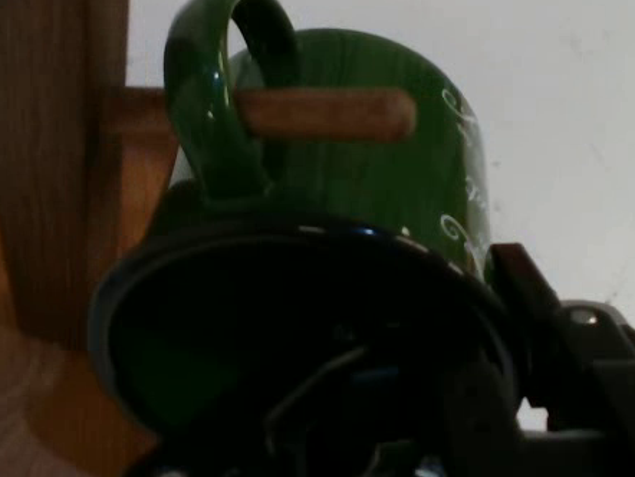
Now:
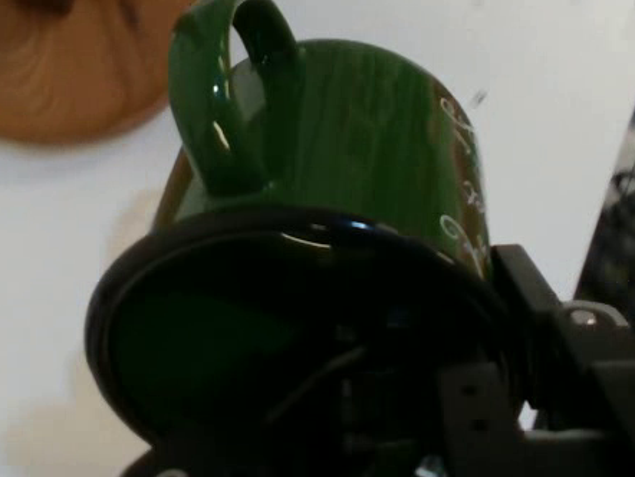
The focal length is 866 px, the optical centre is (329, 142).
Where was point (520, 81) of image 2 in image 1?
out of view
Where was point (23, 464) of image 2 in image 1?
out of view
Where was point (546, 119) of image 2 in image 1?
out of view
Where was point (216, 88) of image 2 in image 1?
moved
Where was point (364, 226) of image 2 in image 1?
moved
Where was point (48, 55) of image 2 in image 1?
[38, 409]
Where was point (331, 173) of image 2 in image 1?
moved
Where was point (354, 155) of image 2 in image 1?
moved
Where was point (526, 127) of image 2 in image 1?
out of view
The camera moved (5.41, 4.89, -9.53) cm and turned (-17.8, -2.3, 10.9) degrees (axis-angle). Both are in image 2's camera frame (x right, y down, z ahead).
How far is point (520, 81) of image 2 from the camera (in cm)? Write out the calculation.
Match in image 1: out of view, so can't triangulate
Estimated depth ≈ 40.9 cm
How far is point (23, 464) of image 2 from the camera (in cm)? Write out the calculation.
Match in image 1: out of view, so can't triangulate
Estimated depth ≈ 33.7 cm
